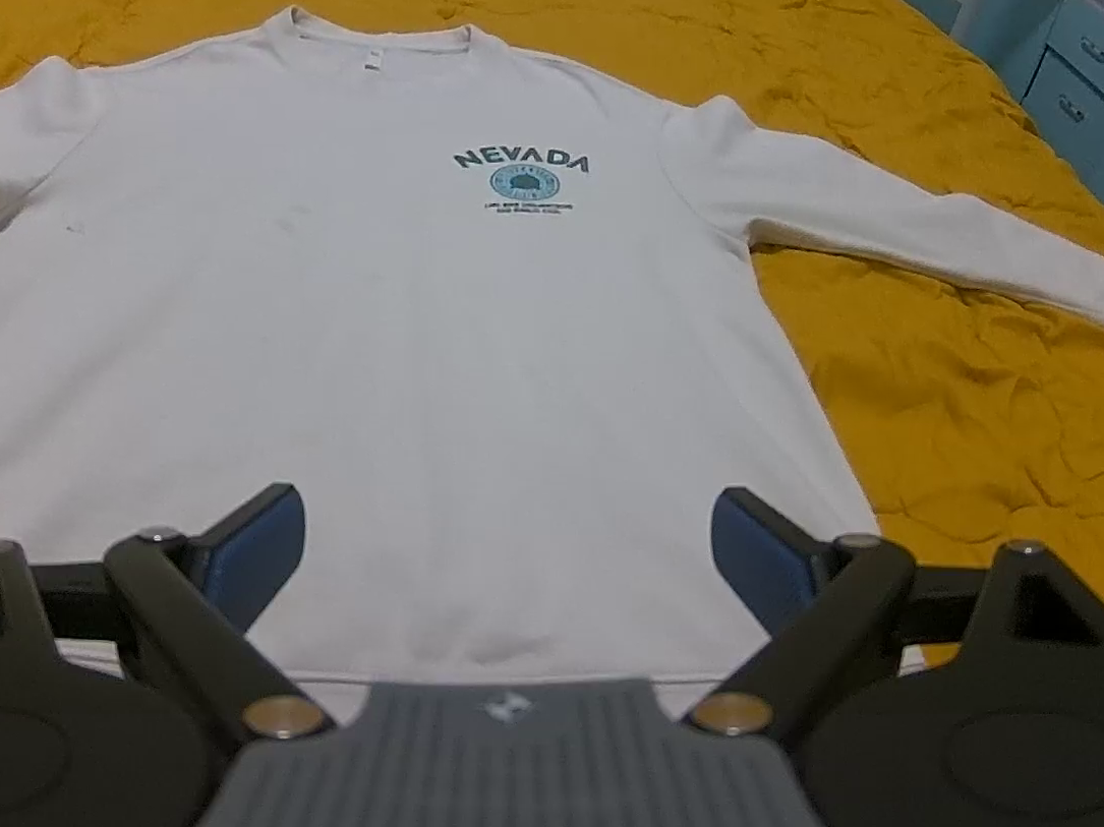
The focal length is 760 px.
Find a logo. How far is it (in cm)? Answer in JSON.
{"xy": [515, 180], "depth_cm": 50.5}
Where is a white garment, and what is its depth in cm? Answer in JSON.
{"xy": [447, 281], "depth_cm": 41.8}
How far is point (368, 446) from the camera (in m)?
0.332
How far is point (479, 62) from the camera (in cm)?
65.1
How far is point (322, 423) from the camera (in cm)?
33.9
